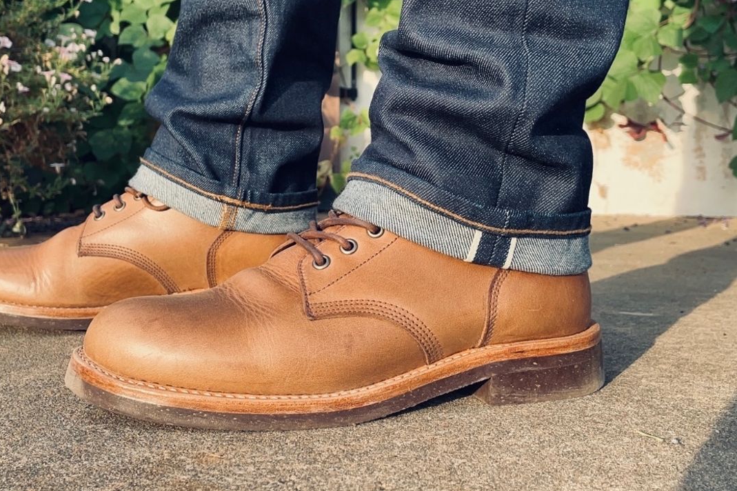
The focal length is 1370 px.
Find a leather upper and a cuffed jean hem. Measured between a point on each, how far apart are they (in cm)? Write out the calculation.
Leather upper: at (333, 318), depth ≈ 75.6 cm
Cuffed jean hem: at (464, 231), depth ≈ 76.4 cm
Gap in the image plane ≈ 8.7 cm
Depth gap = 76.4 − 75.6 = 0.8 cm
Straight-line distance = √(gap in the image plane² + depth gap²) = √(8.7² + 0.8²) = 8.7 cm
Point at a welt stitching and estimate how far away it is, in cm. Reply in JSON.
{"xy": [334, 394], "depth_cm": 73.9}
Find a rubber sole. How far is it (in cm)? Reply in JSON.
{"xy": [360, 403], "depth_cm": 74.0}
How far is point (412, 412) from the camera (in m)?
0.762
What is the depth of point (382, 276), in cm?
76.2
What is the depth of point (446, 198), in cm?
76.2
